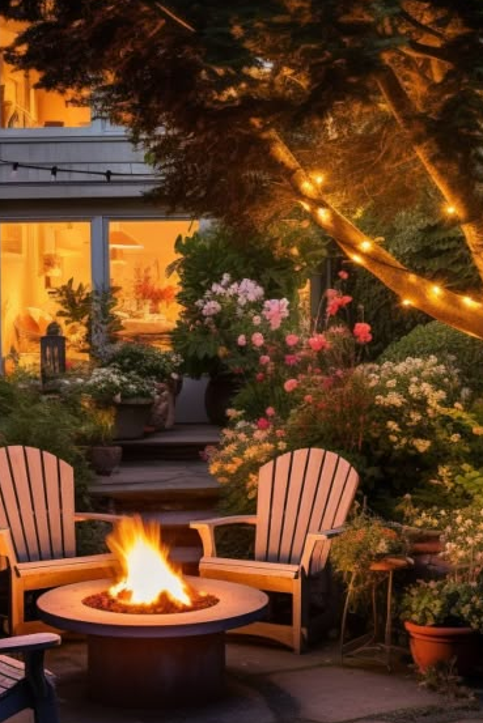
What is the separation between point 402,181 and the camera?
864cm

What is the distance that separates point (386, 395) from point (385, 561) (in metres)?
1.54

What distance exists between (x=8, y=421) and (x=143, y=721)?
321 cm

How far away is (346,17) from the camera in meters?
5.72

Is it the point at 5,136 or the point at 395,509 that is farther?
the point at 5,136

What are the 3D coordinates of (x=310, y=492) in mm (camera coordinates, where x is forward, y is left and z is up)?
(7162, -379, -716)

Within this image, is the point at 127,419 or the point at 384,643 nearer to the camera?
the point at 384,643

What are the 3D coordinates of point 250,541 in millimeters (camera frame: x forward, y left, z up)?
(7922, -55, -1093)

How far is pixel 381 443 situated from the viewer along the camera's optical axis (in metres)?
7.80

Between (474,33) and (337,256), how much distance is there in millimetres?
8215

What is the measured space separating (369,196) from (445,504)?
2223 mm

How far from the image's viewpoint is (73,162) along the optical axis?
42.9ft

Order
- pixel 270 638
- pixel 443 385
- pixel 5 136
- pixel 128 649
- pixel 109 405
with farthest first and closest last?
1. pixel 5 136
2. pixel 109 405
3. pixel 443 385
4. pixel 270 638
5. pixel 128 649

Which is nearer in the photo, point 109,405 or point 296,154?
point 296,154

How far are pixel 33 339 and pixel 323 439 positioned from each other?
21.6ft

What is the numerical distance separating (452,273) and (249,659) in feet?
21.9

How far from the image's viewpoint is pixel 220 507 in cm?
843

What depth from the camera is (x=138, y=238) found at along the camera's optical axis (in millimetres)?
13692

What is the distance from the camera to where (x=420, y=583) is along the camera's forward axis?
6.41m

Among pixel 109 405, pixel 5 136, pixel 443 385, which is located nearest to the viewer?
pixel 443 385

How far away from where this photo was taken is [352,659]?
263 inches

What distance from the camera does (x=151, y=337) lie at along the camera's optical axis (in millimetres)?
13573

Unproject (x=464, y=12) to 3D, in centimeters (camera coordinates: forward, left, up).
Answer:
(530, -89, 139)
